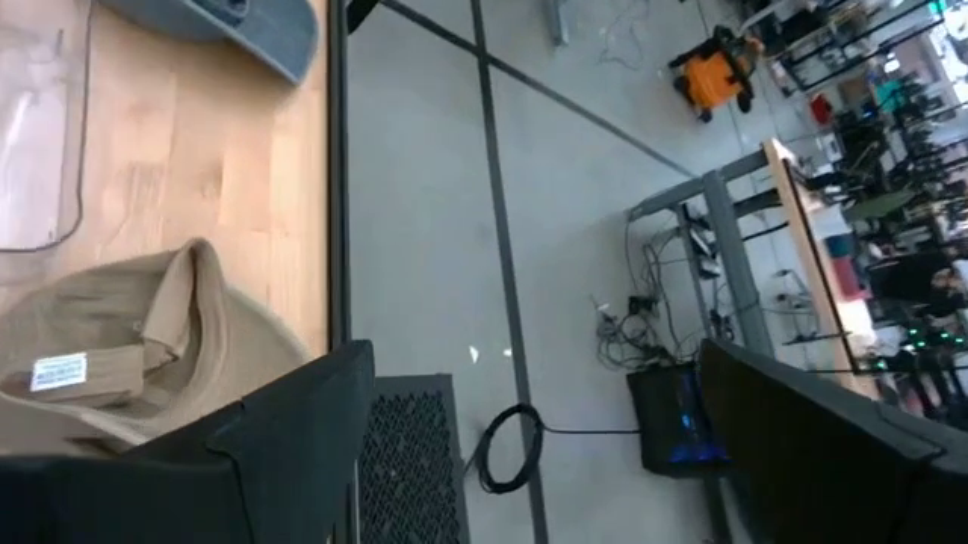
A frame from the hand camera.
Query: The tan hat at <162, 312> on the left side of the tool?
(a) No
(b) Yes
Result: (b) Yes
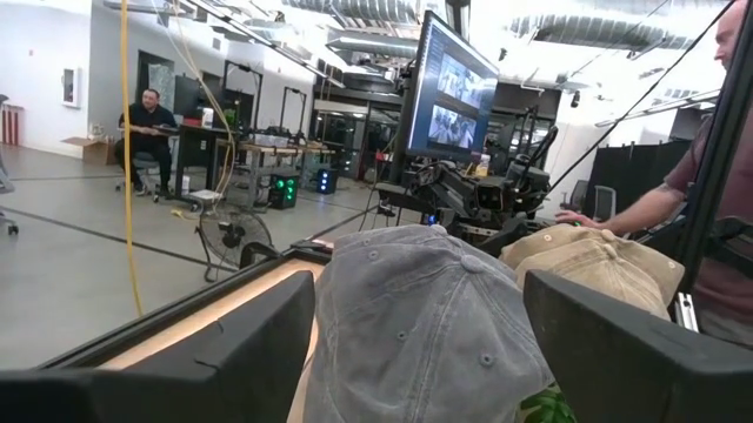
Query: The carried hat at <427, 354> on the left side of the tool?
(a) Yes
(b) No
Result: (b) No
